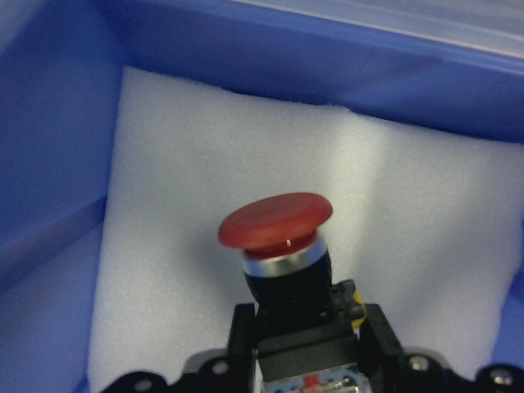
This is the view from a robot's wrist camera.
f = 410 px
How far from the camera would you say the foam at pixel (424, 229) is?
About 17.9 centimetres
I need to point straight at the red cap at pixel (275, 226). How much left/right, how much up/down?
Left 1.2 centimetres / up 4.6 centimetres
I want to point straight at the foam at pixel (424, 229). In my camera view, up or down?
Up
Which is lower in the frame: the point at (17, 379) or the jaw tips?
The point at (17, 379)
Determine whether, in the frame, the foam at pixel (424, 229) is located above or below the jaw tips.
Above
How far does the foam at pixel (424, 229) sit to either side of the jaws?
Right 5.2 centimetres
